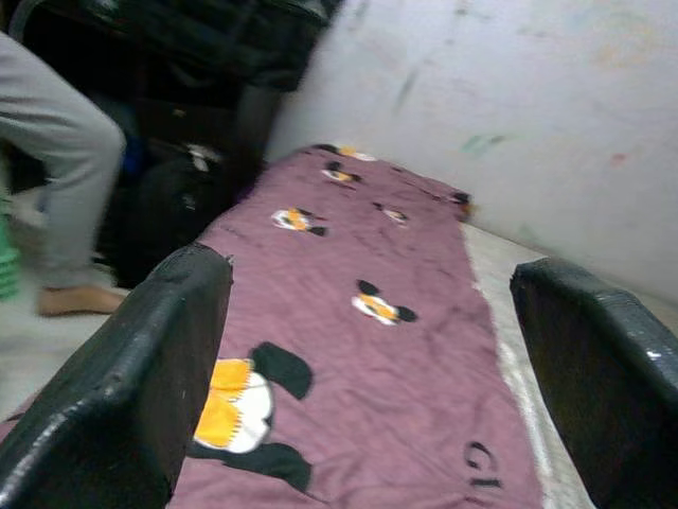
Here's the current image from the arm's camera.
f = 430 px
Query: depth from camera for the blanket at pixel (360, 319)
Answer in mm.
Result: The camera is 769 mm from the blanket at pixel (360, 319).
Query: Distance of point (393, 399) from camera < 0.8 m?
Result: yes
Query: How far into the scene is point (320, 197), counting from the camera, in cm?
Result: Around 117.9 cm.
